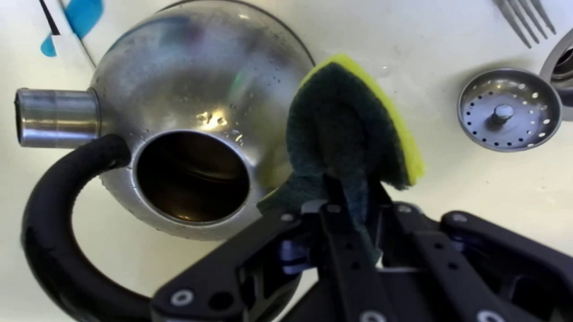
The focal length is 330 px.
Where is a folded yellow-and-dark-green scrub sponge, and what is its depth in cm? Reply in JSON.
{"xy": [331, 130], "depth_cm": 14.5}
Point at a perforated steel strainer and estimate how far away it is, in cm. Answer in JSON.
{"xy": [501, 111], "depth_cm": 29.2}
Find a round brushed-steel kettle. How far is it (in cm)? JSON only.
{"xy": [197, 102], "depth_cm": 19.5}
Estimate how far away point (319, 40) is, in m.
0.286
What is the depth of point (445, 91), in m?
0.312
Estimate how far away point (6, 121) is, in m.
0.302
